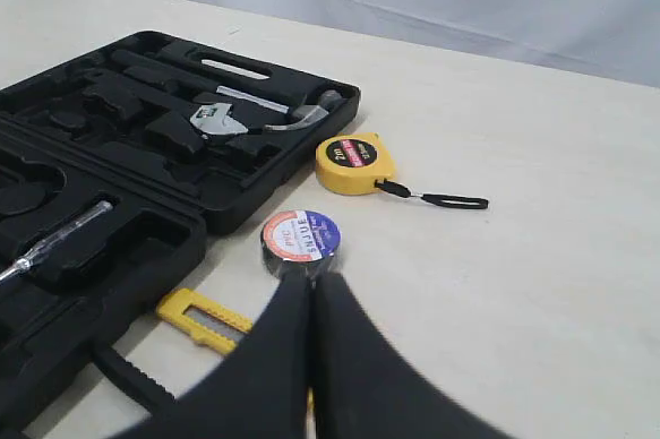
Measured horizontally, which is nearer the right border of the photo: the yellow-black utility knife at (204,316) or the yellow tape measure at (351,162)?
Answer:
the yellow tape measure
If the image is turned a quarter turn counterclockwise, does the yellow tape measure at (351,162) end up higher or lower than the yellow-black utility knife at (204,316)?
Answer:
higher
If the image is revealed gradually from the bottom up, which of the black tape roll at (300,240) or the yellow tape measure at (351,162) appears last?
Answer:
the yellow tape measure
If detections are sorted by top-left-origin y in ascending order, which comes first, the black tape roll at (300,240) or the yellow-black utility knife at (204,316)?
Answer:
the black tape roll
